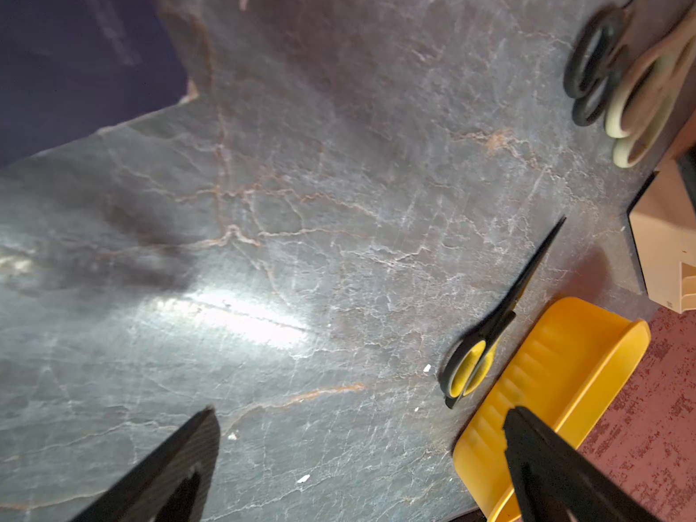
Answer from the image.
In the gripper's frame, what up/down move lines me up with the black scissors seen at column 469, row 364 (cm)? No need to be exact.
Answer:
10 down
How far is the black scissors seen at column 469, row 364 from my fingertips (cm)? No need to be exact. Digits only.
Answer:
18
